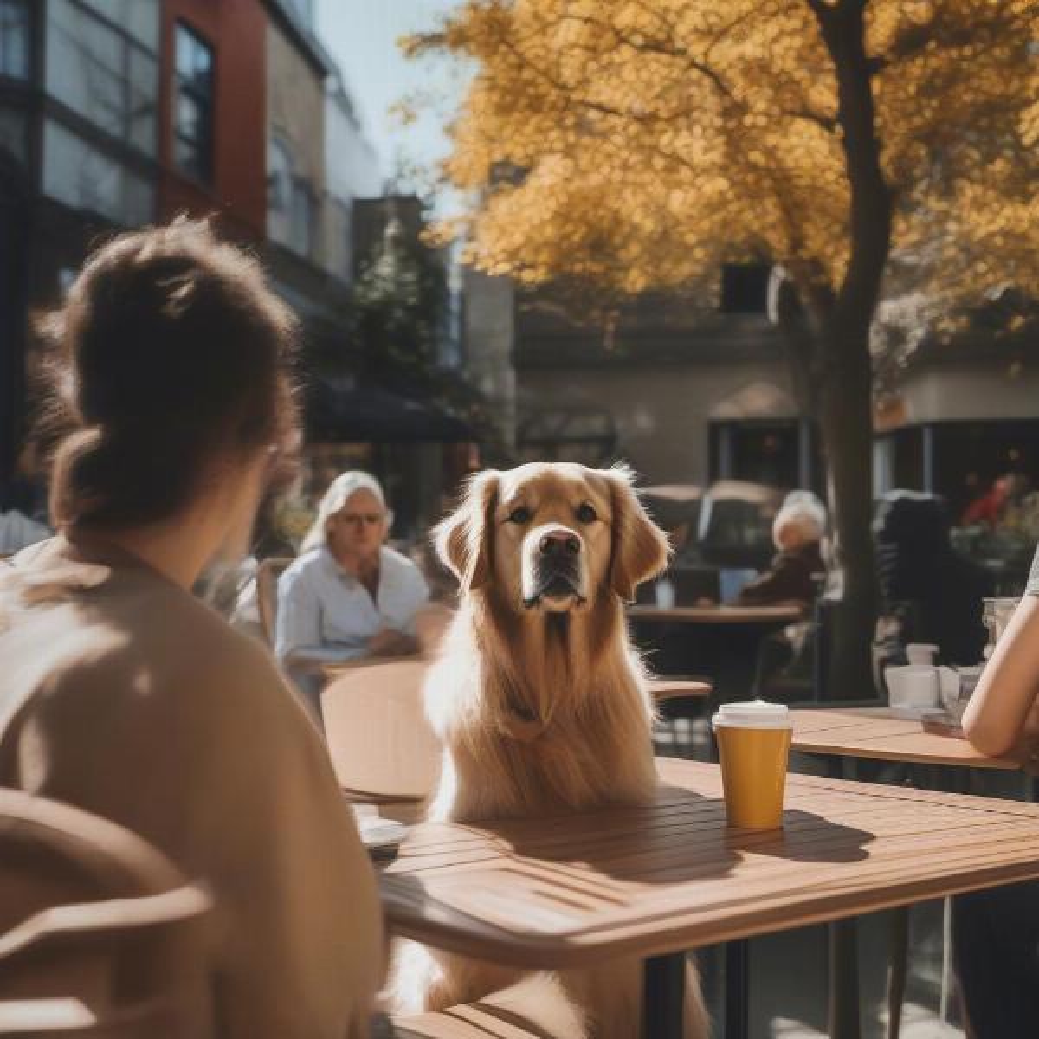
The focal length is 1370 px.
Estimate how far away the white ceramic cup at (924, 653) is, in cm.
346.3
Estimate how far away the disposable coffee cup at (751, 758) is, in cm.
188.2
